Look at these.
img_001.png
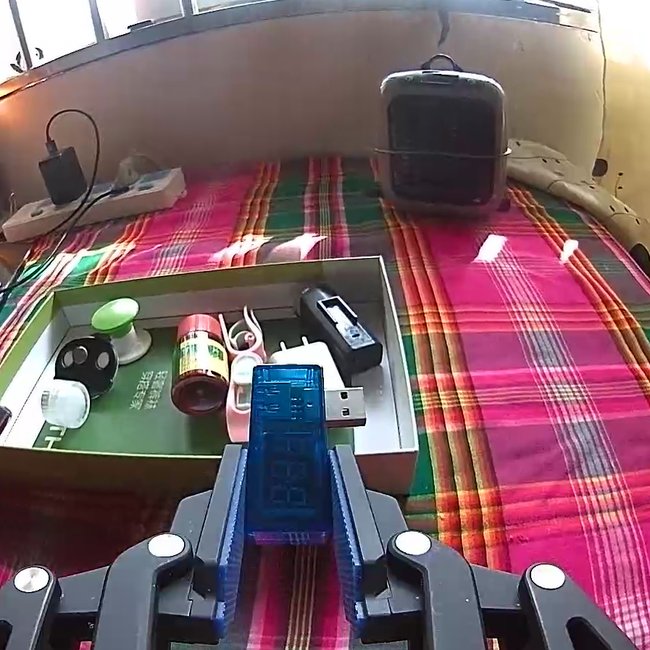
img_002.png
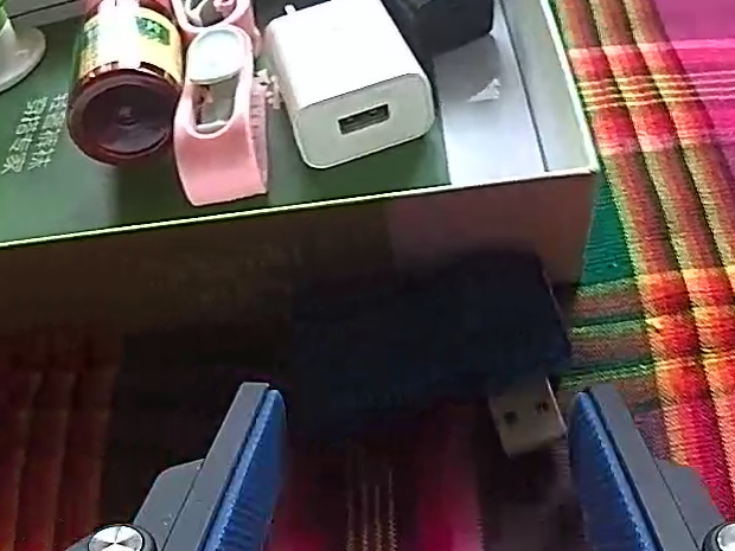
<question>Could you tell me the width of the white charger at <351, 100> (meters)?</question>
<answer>~0.033 meters</answer>
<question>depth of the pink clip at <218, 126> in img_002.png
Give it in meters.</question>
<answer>~0.162 meters</answer>
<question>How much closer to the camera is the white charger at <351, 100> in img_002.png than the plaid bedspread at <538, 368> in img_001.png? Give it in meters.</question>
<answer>0.069 meters</answer>
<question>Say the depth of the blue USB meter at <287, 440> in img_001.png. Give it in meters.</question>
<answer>~0.123 meters</answer>
